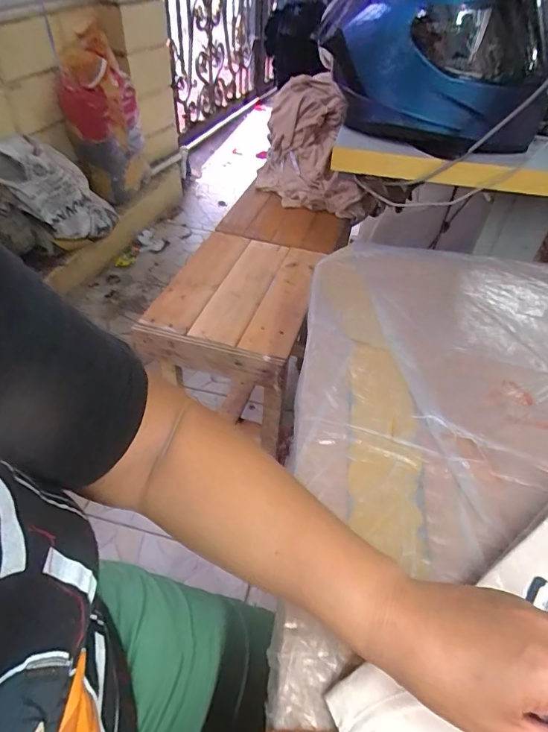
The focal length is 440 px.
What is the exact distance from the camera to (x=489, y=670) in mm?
213

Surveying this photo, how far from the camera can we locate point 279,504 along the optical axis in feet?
0.90

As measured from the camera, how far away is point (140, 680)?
0.39 m

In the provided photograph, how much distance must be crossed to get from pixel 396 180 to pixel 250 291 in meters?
0.35

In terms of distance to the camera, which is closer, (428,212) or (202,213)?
(428,212)

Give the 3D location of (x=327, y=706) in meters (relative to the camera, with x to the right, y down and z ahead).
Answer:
(0.034, 0.212, 0.276)

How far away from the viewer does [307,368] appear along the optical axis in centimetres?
49.7

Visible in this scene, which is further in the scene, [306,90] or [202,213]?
[202,213]

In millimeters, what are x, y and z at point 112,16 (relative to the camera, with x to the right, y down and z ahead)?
(-562, -1216, 1545)

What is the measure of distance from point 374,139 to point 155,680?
0.78 m

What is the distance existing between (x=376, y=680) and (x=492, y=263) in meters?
0.59

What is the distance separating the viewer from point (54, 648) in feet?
0.65

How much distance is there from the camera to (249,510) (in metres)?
0.27

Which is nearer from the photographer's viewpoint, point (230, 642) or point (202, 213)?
point (230, 642)

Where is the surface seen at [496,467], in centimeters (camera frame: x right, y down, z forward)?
(20.7, 9.4, 41.2)

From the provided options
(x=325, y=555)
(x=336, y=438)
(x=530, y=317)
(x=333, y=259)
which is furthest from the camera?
(x=333, y=259)

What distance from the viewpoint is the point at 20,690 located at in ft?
0.60

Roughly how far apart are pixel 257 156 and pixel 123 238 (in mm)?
1043

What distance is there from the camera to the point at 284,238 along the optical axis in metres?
1.08

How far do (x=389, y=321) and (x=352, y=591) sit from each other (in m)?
0.38

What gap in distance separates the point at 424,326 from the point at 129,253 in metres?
1.42

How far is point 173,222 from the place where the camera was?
1.93 meters

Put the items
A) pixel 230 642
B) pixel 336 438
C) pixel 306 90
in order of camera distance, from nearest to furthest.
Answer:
pixel 336 438 → pixel 230 642 → pixel 306 90
